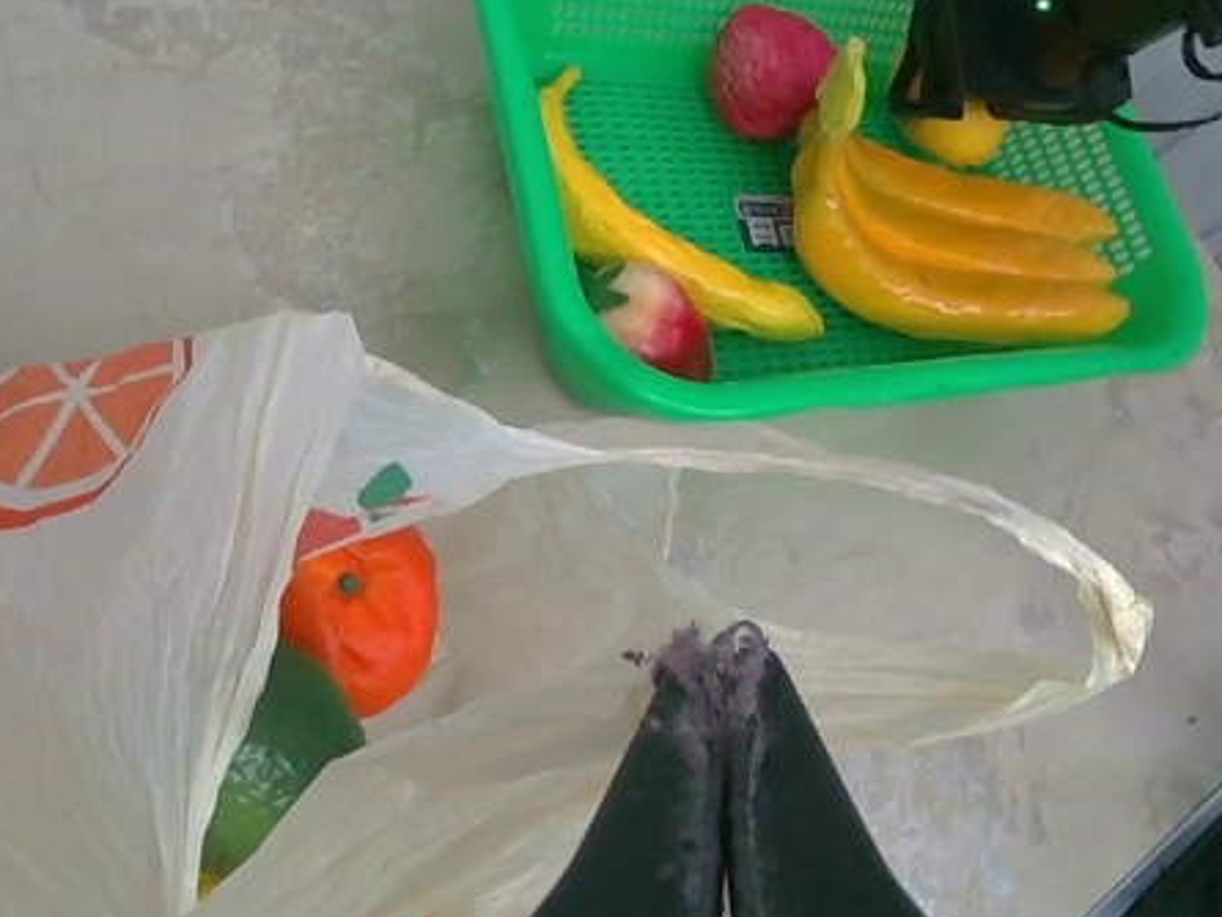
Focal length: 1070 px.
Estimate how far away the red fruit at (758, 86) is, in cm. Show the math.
True span ~ 6.6 cm
Edges: (738, 134), (790, 16)
Apparent span = sqrt((790 - 738)**2 + (134 - 16)**2) = 129 px
Depth = focal length * true span / apparent span = 1070 * 6.6 / 129 = 54.7 cm
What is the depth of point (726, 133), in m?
0.59
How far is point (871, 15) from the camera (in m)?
0.60
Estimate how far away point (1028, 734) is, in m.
0.52
